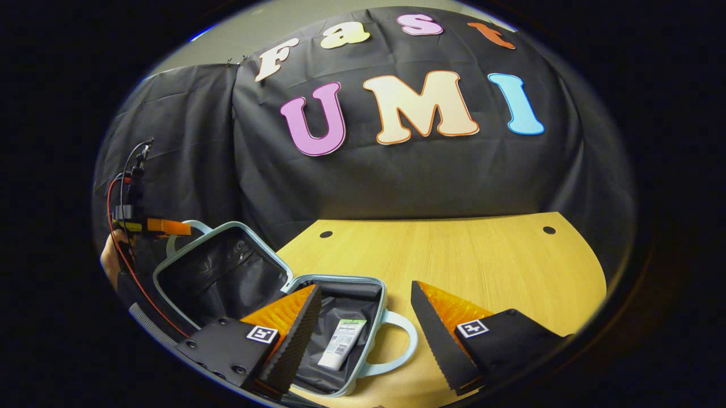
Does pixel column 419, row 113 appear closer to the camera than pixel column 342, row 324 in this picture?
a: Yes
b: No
b: No

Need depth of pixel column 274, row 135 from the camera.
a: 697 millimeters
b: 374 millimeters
a: 697 millimeters

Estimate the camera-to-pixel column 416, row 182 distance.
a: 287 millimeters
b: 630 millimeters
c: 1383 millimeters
b: 630 millimeters

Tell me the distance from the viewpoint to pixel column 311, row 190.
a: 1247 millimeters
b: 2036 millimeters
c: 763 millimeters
c: 763 millimeters

